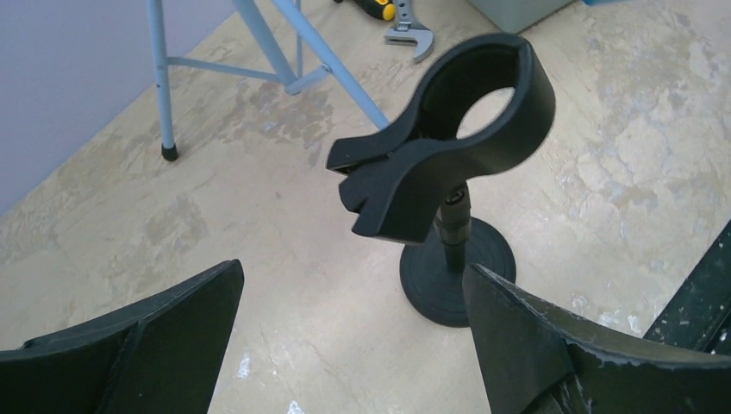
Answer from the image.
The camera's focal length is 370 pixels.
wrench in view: yes
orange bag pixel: not in the image
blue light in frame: no
